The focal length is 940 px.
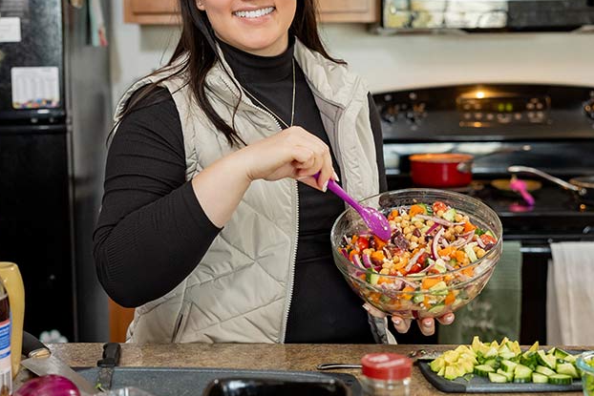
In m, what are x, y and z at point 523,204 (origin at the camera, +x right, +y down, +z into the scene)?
(0.63, 0.02, 2.69)

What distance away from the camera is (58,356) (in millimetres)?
1422

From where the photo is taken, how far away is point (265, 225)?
1616 millimetres

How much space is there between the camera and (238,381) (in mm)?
1003

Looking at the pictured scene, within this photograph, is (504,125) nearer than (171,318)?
No

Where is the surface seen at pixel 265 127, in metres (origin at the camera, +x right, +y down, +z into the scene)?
(-0.06, -0.13, 1.67)

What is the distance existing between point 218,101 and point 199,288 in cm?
33

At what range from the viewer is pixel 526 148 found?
3.15 meters

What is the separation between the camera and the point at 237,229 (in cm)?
161

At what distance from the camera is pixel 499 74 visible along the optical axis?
324 centimetres

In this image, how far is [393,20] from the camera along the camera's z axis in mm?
2805

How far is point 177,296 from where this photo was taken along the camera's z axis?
5.25ft

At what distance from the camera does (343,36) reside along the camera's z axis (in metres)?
3.21

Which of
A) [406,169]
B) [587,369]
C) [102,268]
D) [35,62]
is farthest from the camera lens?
[406,169]

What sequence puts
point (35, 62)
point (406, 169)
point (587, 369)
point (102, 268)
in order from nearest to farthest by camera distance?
1. point (587, 369)
2. point (102, 268)
3. point (35, 62)
4. point (406, 169)

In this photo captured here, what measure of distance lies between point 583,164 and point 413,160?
635 mm

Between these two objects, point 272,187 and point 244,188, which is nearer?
point 244,188

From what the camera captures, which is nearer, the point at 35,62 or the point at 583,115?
the point at 35,62

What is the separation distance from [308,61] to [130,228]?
541 millimetres

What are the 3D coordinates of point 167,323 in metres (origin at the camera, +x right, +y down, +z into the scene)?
(-0.22, 0.21, 1.61)

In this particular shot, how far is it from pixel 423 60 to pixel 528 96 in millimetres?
368

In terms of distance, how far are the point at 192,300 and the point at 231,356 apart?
0.20 m

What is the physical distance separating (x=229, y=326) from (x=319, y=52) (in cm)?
57
